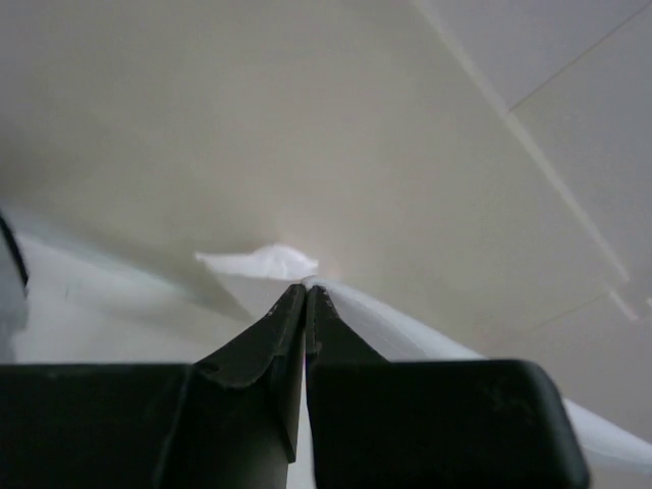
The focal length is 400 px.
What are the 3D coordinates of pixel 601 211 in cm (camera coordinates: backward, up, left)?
(-63.9, 6.3, -46.1)

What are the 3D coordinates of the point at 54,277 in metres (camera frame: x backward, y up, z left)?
(-0.521, -0.036, 0.350)

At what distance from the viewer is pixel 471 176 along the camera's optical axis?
557mm

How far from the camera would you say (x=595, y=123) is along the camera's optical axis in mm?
529

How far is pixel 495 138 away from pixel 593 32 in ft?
0.48

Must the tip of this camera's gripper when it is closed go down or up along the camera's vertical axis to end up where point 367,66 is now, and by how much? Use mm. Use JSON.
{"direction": "up", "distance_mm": 219}

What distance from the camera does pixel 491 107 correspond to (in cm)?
48.9

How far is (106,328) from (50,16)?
14.41 inches

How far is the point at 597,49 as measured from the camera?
0.46m

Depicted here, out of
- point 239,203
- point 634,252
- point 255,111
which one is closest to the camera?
point 255,111

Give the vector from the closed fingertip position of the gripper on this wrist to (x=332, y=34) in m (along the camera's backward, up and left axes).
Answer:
(-0.261, 0.241, -0.020)

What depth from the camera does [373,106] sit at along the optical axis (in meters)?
0.47

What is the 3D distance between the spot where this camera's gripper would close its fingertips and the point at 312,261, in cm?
51.9

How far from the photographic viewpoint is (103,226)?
58.4 centimetres

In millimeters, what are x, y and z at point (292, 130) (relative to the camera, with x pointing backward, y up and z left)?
(-486, 146, 31)

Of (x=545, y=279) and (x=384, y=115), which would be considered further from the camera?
(x=545, y=279)

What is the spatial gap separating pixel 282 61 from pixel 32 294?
16.34 inches

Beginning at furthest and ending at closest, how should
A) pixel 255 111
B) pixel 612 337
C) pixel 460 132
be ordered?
pixel 612 337 > pixel 460 132 > pixel 255 111

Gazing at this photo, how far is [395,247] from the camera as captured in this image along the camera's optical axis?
2.151 feet

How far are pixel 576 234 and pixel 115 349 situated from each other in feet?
2.42

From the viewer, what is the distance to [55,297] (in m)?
0.51

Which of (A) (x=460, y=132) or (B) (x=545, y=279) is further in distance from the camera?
(B) (x=545, y=279)

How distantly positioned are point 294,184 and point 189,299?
0.28 m

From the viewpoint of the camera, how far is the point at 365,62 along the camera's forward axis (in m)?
0.43

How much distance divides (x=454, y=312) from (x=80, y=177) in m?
0.70

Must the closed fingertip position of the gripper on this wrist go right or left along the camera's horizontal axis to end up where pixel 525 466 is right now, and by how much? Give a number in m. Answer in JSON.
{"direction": "right", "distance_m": 0.020}
